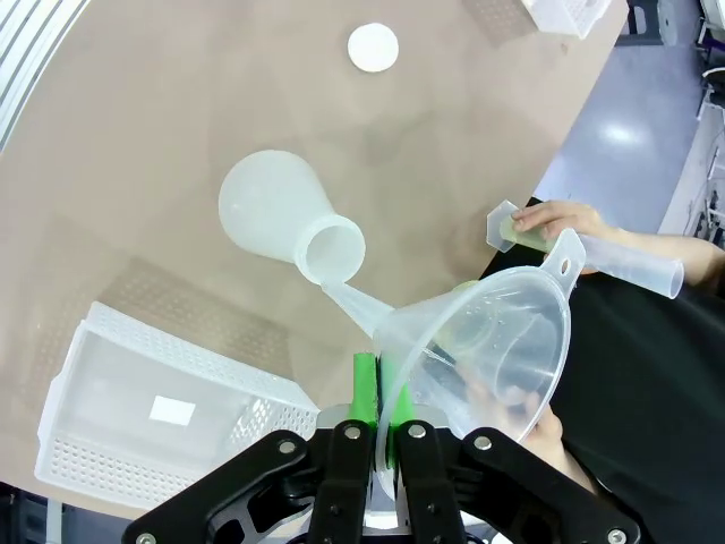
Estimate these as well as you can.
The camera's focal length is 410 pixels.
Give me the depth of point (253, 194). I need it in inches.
~13.4 in

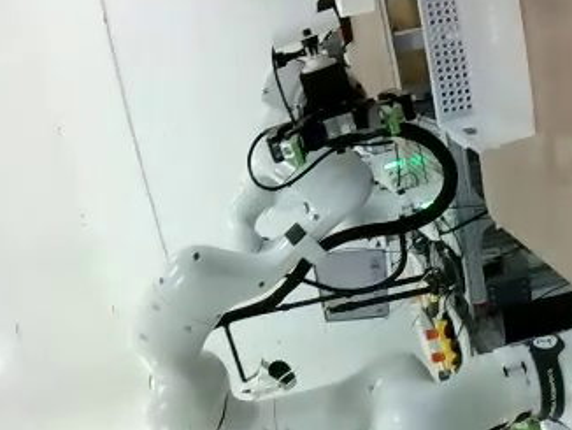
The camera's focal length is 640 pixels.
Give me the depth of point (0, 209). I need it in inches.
~180.7 in

